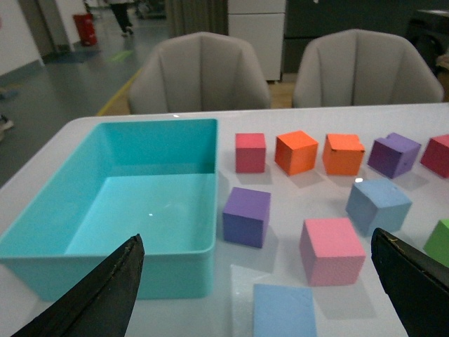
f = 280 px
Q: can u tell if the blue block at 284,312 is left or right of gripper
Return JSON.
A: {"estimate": "right"}
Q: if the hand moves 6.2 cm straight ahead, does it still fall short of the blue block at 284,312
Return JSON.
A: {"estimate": true}
